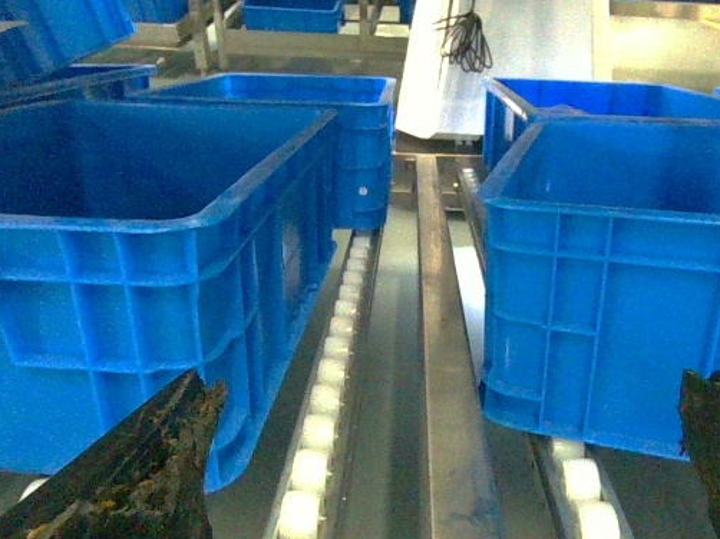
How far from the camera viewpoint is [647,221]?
0.956 feet

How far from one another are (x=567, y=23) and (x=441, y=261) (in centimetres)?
90.8

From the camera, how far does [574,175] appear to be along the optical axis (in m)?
0.62

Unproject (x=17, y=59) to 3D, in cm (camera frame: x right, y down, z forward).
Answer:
(-43.8, -27.1, 77.9)

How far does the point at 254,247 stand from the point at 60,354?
115 millimetres

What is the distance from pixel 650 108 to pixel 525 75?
0.35 metres

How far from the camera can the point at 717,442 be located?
0.09 m

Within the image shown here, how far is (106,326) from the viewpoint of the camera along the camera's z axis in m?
0.29

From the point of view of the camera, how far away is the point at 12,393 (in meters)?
0.32

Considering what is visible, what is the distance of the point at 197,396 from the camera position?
0.10 m

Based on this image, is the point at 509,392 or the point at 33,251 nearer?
the point at 33,251

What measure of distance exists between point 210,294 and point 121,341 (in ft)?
0.16

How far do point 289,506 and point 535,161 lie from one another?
39.2 cm

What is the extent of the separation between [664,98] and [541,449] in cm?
84.4

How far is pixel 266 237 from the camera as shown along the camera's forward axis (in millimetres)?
381

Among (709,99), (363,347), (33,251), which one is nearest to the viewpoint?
(33,251)

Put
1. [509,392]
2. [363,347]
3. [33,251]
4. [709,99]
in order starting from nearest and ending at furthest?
[33,251], [509,392], [363,347], [709,99]

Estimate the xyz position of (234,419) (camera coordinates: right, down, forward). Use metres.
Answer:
(-0.072, 0.087, 0.343)

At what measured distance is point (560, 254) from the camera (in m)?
0.31

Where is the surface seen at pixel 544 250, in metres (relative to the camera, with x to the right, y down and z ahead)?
(0.103, -0.011, 0.316)

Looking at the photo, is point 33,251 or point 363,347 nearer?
point 33,251

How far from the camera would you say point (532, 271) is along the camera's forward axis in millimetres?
329
